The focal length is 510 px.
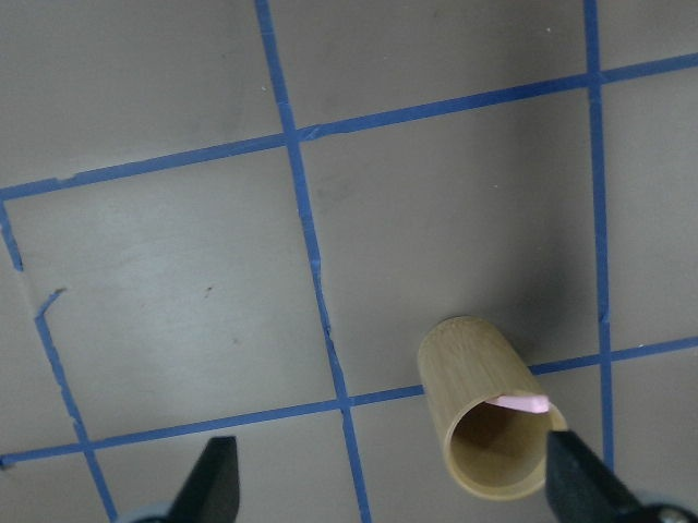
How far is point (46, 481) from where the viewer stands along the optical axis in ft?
1.59

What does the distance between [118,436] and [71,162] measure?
9.88 inches

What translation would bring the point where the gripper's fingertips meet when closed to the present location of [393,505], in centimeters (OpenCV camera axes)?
(2.9, 18.0, 33.4)

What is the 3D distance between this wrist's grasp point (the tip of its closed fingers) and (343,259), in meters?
0.27

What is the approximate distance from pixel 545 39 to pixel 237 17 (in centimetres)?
22.9

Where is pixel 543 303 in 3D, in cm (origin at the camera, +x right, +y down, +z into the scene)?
(16.6, 3.6, 43.7)

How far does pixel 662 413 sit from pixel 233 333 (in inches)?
15.72

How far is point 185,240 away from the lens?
1.373 ft

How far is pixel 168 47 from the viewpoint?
377 mm

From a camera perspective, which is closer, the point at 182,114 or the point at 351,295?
the point at 182,114

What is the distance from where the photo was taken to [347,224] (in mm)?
416

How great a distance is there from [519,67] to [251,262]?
0.26 meters

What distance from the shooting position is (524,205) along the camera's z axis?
0.41 meters

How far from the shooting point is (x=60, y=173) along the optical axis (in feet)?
1.32

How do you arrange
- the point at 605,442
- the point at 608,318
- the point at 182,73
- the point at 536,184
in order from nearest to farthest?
the point at 182,73 < the point at 536,184 < the point at 608,318 < the point at 605,442

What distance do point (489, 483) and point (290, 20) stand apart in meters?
0.36

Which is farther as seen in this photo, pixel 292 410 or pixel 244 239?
pixel 292 410

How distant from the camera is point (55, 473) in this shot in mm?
482

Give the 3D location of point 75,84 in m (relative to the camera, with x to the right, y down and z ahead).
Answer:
(-0.209, -0.135, 0.384)

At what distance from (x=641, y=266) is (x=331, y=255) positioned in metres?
0.26

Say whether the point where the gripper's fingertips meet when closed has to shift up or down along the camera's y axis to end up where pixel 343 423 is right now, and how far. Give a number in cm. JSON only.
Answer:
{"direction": "down", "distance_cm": 9.2}

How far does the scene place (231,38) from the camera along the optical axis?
1.232 ft

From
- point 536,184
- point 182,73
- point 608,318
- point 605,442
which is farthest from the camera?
point 605,442

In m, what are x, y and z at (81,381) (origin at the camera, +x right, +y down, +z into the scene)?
(-0.242, 0.108, 0.454)

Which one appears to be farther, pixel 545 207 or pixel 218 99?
pixel 545 207

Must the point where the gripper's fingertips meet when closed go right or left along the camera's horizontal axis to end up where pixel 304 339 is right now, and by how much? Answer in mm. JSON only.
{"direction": "left", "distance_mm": 52}

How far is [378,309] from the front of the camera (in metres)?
0.44
